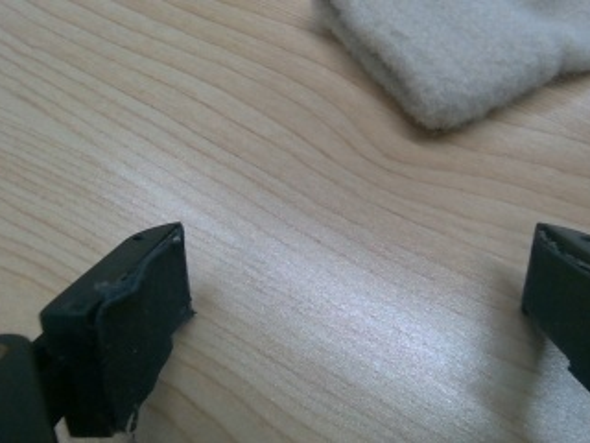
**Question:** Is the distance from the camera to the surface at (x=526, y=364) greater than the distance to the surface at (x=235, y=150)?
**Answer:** No

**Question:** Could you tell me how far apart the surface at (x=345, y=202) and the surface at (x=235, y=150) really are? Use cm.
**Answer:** 3.9

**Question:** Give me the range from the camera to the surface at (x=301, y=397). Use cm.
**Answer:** 9.3

